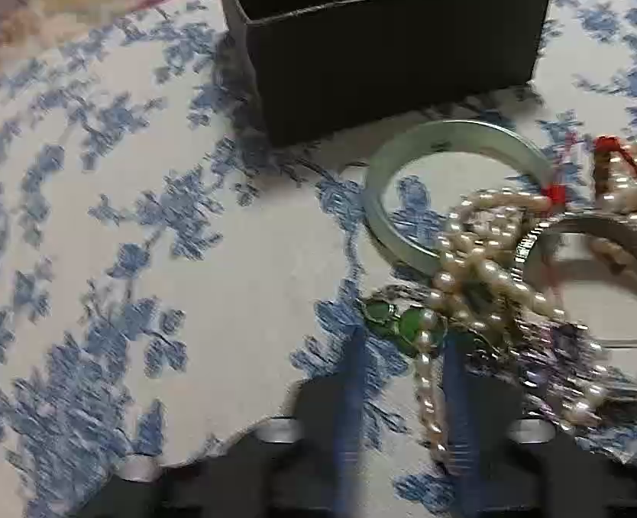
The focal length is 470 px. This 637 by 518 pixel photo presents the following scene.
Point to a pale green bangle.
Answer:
[453, 145]

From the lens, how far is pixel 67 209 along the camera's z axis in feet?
0.602

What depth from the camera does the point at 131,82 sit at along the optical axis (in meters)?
0.236

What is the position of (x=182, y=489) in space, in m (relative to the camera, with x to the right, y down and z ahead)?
(-0.026, 0.041, 0.075)

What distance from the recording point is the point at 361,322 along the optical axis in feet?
0.453

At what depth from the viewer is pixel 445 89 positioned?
0.184m

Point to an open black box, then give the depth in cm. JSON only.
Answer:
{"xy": [392, 57], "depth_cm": 16.4}

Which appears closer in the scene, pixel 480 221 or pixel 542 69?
pixel 480 221

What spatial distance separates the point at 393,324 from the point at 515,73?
0.432 feet

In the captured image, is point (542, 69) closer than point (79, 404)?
No

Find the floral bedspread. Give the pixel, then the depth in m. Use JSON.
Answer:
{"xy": [63, 241], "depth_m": 0.173}

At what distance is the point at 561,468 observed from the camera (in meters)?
0.063

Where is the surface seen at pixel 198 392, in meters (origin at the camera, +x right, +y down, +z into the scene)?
(-0.036, 0.039, 0.132)

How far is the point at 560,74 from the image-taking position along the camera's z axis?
19.9 centimetres

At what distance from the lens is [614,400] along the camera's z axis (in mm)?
108

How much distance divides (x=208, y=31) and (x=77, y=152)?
11.2cm

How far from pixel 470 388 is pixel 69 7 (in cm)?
135.8

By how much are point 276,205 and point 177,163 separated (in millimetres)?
53

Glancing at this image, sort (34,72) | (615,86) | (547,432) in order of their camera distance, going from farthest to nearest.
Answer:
(34,72) → (615,86) → (547,432)

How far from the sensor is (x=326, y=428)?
0.086 metres
